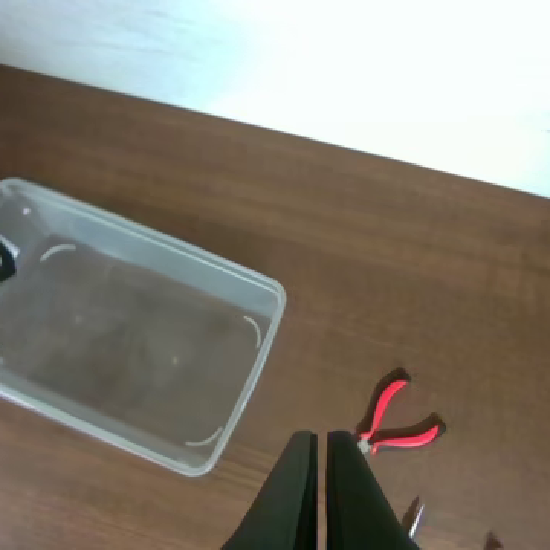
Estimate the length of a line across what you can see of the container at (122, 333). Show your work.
True size: about 22.0 cm
Edge pixels: (62, 422), (143, 227)
Size in the image = sqrt((143 - 62)^2 + (422 - 227)^2) = 211 px
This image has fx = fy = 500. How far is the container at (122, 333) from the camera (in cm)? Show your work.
Distance = focal length * true size / size in the image = 500 * 22.0 / 211 = 52.1 cm
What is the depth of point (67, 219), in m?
0.57
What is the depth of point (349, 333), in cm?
55.9
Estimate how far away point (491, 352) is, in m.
0.56
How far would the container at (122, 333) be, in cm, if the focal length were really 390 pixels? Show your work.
Distance = focal length * true size / size in the image = 390 * 22.0 / 211 = 40.7 cm
